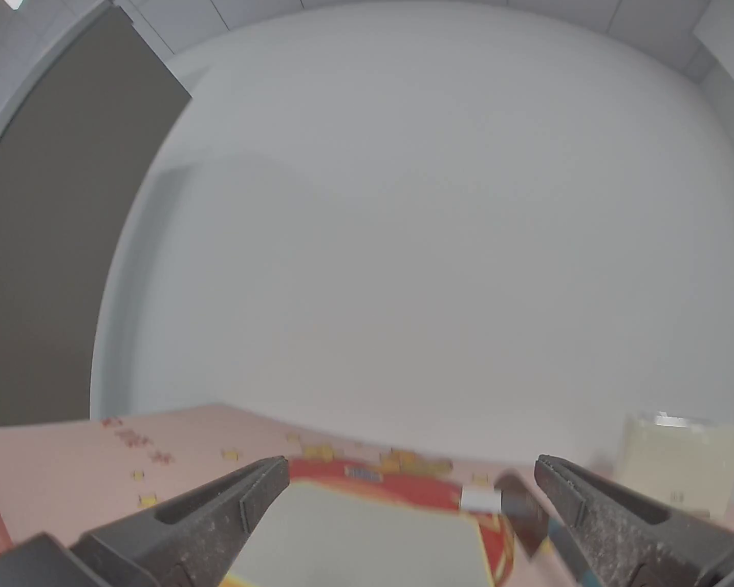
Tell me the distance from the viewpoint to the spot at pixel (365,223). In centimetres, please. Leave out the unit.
62.2

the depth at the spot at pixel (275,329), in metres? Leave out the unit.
0.638

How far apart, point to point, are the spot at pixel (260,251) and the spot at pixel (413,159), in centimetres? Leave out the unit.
42.5

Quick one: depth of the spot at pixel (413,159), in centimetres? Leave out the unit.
61.6

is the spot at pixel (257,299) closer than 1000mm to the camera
Yes.

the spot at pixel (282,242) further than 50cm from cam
Yes.

